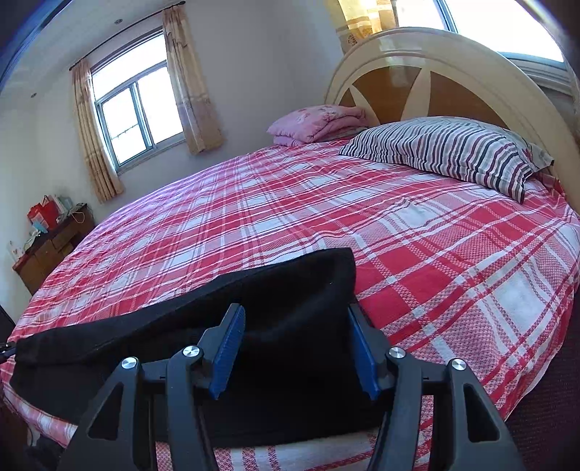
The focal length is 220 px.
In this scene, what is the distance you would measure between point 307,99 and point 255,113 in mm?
561

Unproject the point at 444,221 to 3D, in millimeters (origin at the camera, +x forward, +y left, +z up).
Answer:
(205, -170, 32)

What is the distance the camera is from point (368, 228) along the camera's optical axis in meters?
0.245

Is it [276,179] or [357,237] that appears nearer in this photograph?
[357,237]

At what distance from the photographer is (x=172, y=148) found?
76.21 inches

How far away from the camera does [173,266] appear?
35.1cm

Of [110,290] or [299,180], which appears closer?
[110,290]

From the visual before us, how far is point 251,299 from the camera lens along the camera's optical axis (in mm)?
140

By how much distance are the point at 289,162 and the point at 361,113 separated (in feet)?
2.173

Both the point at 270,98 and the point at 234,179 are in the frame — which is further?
the point at 270,98

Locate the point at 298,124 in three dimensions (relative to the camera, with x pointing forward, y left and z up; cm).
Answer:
(103.3, -3.5, 65.2)

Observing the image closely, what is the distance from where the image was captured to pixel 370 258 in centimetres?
19.6

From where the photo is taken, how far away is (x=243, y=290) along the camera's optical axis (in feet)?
0.469

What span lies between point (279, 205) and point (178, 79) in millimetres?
2155

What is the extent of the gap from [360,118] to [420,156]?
0.797 m

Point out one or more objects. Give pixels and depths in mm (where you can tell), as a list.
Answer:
- folded pink blanket (319,121): 972 mm
- striped pillow (449,151): 338 mm
- cream headboard (453,54)

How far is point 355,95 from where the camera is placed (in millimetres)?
1046

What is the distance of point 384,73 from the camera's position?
736 millimetres
